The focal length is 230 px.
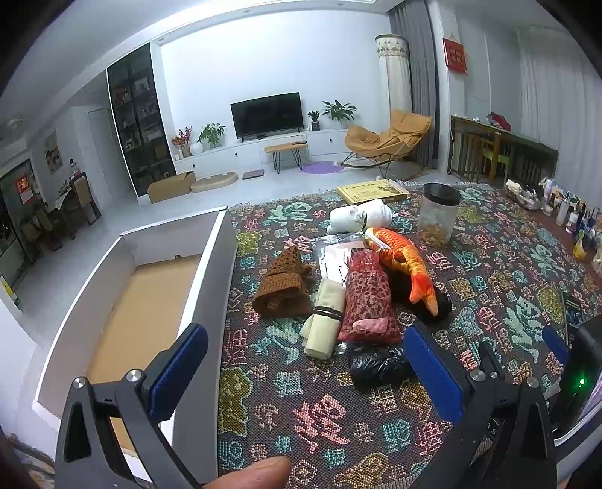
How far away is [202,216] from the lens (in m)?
0.466

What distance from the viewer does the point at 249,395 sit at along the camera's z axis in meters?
0.256

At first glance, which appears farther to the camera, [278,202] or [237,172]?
[237,172]

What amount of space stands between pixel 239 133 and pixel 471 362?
3.129m

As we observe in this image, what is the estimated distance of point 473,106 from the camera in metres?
1.700

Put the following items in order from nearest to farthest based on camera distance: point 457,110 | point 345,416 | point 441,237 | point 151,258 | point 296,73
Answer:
point 345,416, point 441,237, point 151,258, point 457,110, point 296,73

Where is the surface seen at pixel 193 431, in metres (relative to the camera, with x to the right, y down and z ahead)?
(-0.113, 0.175, 0.167)

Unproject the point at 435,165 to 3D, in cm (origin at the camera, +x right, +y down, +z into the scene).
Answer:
(160.5, -114.2, 234.4)

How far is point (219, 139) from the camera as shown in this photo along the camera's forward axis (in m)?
2.604

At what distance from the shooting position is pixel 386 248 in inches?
13.66

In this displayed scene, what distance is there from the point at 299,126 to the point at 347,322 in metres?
2.926

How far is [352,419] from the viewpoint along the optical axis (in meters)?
0.220

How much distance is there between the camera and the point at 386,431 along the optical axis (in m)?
0.199

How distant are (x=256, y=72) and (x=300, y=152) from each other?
1244mm

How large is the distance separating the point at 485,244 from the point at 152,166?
140.55 inches

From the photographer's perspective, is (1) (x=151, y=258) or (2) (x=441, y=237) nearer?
(2) (x=441, y=237)

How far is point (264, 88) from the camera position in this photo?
2.285m
